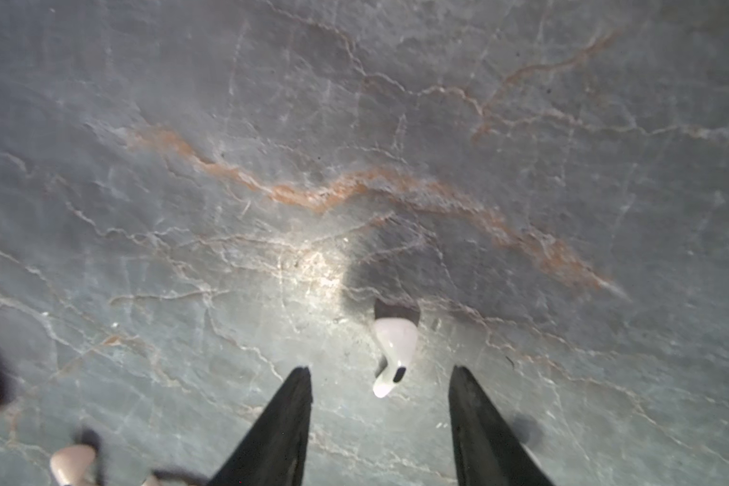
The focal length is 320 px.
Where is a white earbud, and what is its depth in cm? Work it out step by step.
Position in the image: (394, 329)
Edges: (395, 317), (395, 385)
Apparent span = 385 - 317 = 68 px
True span ≈ 2.4 cm
Distance from the camera = focal length * true span / apparent span = 320 * 2.4 / 68 = 11.3 cm
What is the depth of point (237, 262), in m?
0.12
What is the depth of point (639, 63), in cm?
8.8
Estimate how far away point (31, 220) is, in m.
0.13
